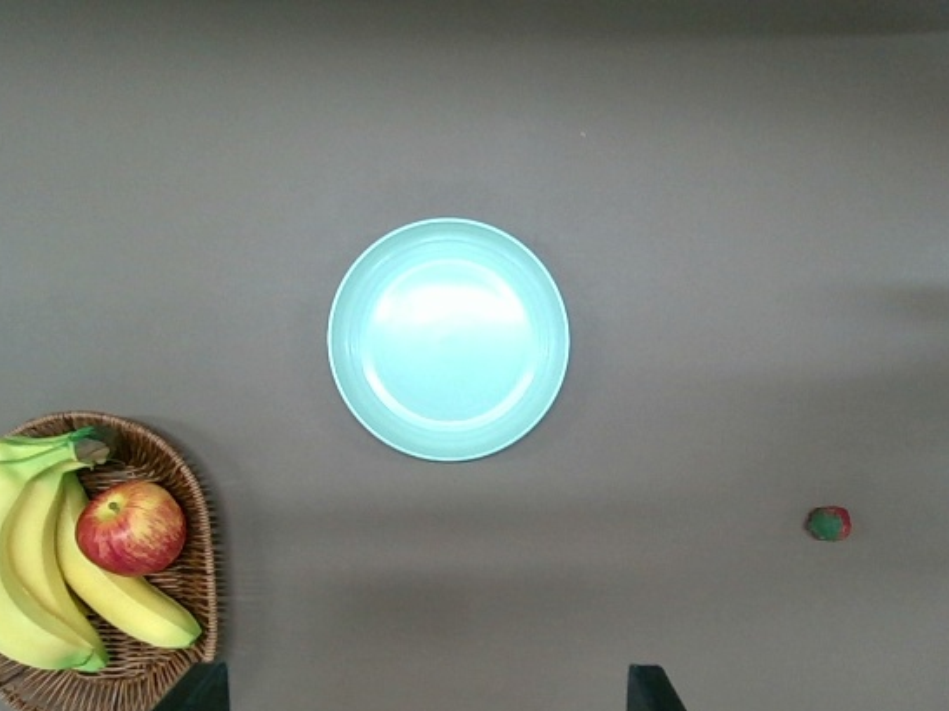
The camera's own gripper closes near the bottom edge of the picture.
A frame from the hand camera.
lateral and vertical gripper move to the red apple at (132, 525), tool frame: Left: 10 inches, down: 2 inches.
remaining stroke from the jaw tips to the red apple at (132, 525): 14 inches.
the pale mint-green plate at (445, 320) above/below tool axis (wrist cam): Up: 4 inches.
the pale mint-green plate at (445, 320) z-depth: 22 inches.
